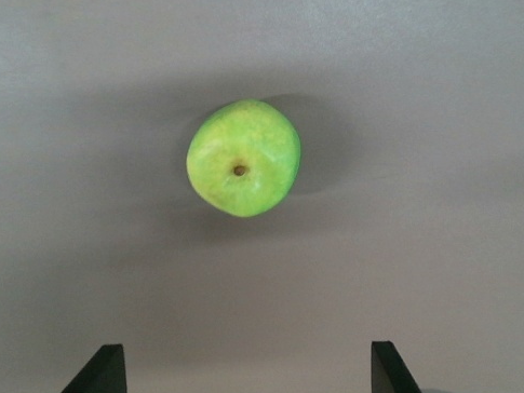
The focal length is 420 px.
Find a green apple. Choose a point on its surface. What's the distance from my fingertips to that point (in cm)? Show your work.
Where the fingertips would meet: at (248, 350), depth ~ 16.4 cm
Green apple: at (243, 156), depth ~ 27.8 cm
Ahead = object depth - fingertip depth = 27.8 - 16.4 = 11.4 cm
Right of the fingertips ~ -1.1 cm
Down from the fingertips ~ -8.8 cm
Total distance = sqrt(ahead**2 + right**2 + down**2) = sqrt(11.4**2 + (-1.1)**2 + (-8.8)**2) = 14.4 cm
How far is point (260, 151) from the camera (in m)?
0.277
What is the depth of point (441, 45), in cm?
30.4
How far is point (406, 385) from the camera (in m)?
0.116
